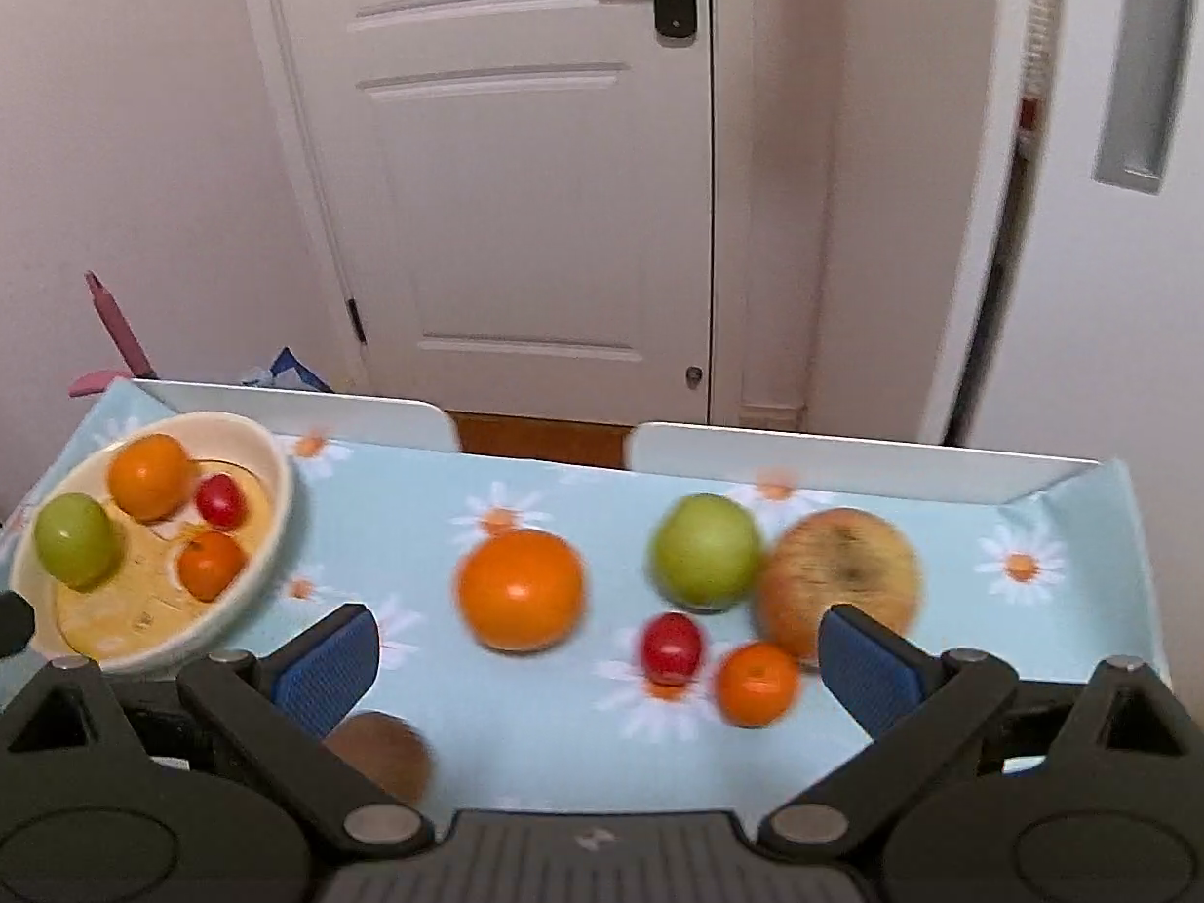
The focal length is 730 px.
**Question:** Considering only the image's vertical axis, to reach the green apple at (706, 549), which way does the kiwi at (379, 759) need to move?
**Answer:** up

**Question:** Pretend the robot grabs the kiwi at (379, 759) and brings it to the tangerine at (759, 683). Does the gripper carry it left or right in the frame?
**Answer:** right

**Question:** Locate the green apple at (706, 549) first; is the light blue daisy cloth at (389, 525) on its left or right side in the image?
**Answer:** left

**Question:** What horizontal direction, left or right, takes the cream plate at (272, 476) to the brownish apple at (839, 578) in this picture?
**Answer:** right

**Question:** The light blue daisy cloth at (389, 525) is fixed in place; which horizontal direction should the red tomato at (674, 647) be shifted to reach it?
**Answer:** left

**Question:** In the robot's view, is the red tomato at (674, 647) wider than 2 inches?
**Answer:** No.

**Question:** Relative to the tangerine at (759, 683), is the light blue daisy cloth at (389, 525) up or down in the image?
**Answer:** up

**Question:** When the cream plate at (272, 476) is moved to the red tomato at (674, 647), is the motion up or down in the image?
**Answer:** down

